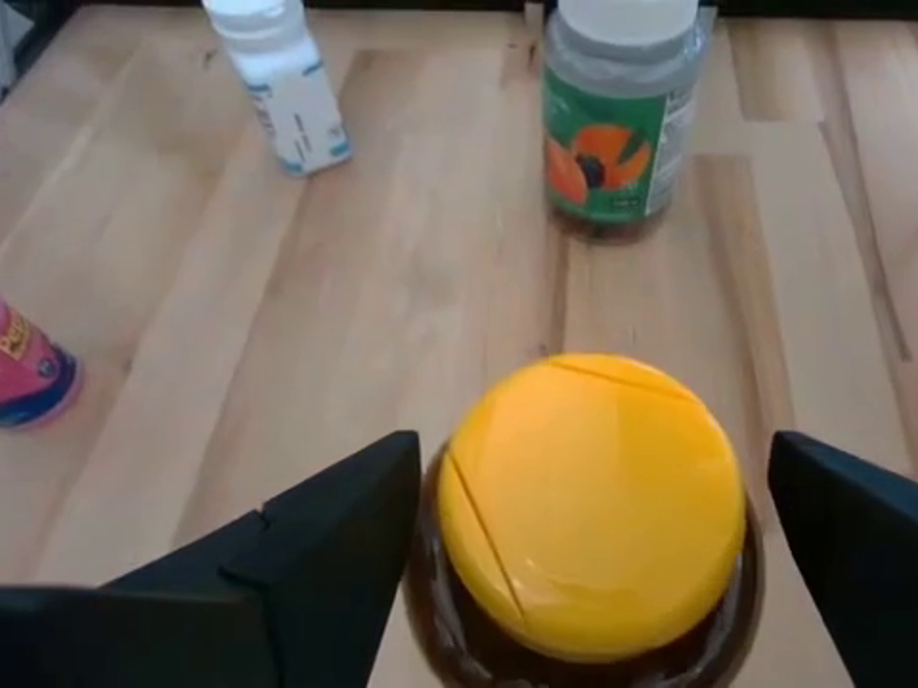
[request] If I crop a thin strip at a time from the right side, which of the lid at pixel x=618, y=29 or the white bottle at pixel x=291, y=106 stays in the picture longer?
[A] the lid
[B] the white bottle
[reply] [B] the white bottle
[request] In the horizontal range covered by the lid at pixel x=618, y=29 and the white bottle at pixel x=291, y=106, is the white bottle at pixel x=291, y=106 at the left or right end?
[A] right
[B] left
[reply] [B] left
